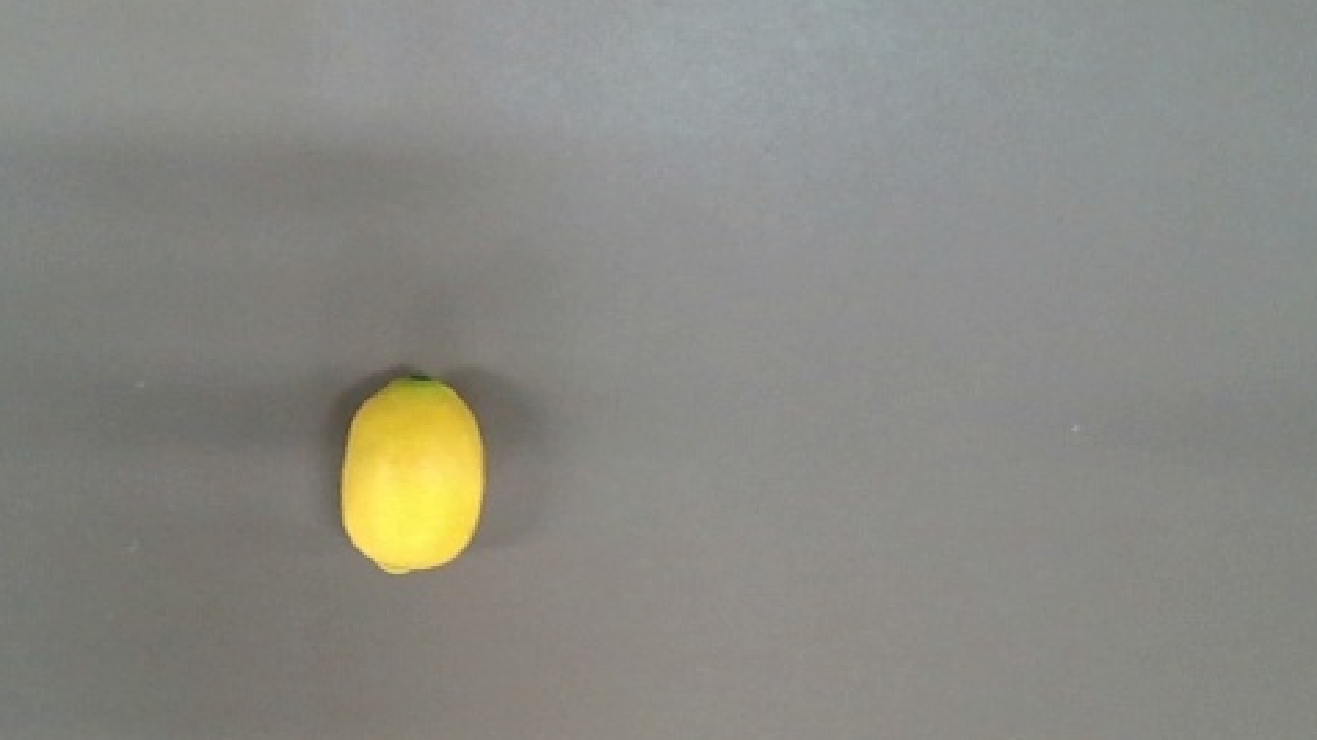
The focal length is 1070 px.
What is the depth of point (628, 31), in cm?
45.1
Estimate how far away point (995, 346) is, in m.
0.497
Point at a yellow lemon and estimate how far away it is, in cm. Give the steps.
Pixel: (412, 459)
Opposite edges: (412, 376), (412, 570)
Span in pixels = 570 − 376 = 194 px
Physical span ≈ 8.4 cm
Distance = focal length × physical span / span in pixels = 1070 × 8.4 / 194 = 46.3 cm
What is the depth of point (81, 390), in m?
0.491
